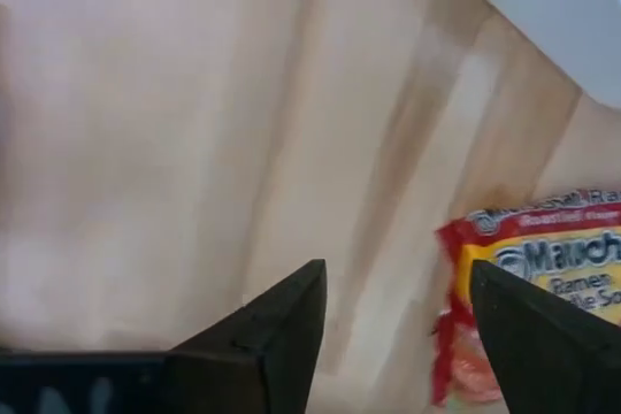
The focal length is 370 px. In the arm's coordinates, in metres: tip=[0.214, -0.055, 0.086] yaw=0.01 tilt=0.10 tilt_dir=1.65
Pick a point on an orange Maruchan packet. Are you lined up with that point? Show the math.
Orange Maruchan packet: pixel (606, 246)
Going straight down, the gripper lands at: (386, 202)
Error right in the image ≈ 0.104 m
Error up in the image ≈ -0.016 m
Image right, in the arm's axes = (cos(yaw), sin(yaw)) = (cos(0.01), sin(0.01)) = (1.000, 0.010)
Image up, in the arm's axes = (-sin(yaw), cos(yaw)) = (-0.010, 1.000)
Move = error right × image right + error up × image up = 0.104 × (1.000, 0.010) + (-0.016) × (-0.010, 1.000) = (0.104, -0.015) m
New position = tip + move = (0.214, -0.055) + (0.104, -0.015) = (0.318, -0.070) m
Distance to move = √(0.104² + (-0.015)²) = 0.105 m
Lined up (within 0.02 m)? 0.105 ≥ 0.02, so no
